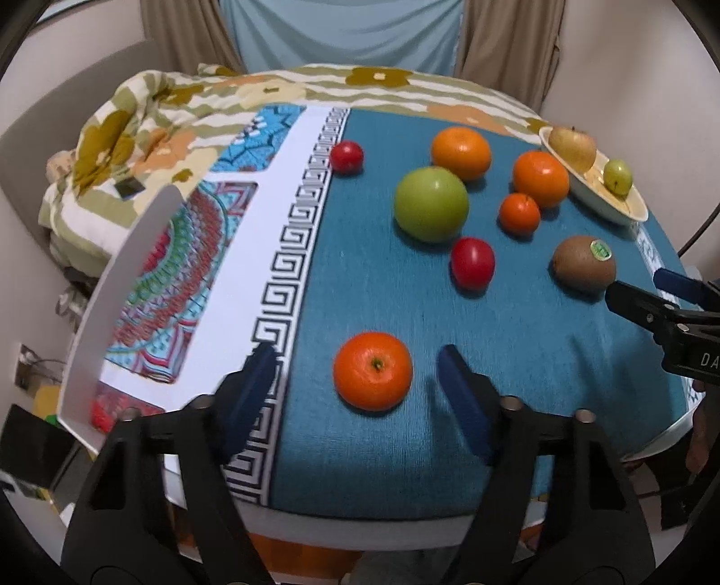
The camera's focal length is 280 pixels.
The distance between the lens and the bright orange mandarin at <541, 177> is 20.0 cm.
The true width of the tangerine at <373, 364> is 3.6 cm.
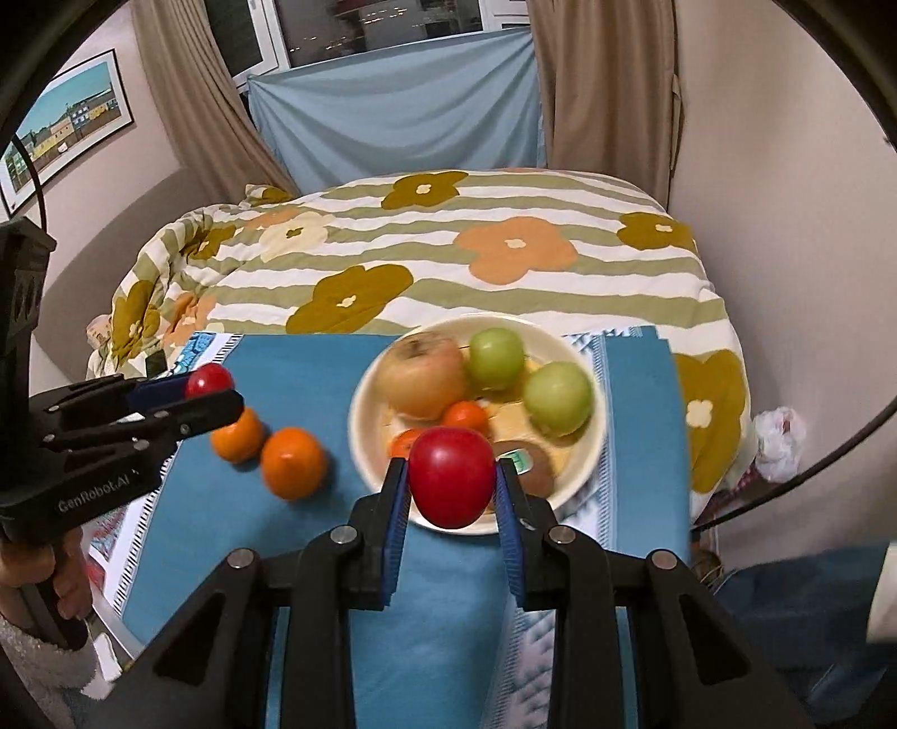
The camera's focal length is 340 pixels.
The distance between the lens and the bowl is 28.2 cm.
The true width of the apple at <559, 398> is 5.2 cm.
